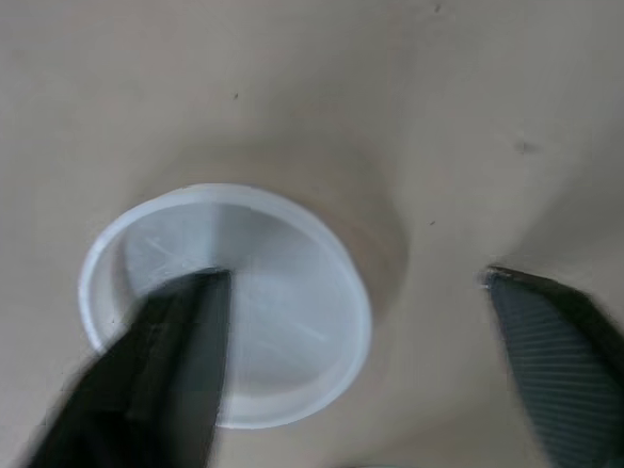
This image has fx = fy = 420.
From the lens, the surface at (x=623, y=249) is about 93 mm away.
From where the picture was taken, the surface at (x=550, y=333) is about 74 mm away.
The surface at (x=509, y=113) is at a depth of 82 mm.
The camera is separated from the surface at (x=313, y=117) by 83 mm.
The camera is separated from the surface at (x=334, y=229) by 92 mm.
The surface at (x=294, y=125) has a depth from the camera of 84 mm.
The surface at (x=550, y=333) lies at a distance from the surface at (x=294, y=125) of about 62 mm.
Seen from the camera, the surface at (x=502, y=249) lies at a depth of 95 mm.
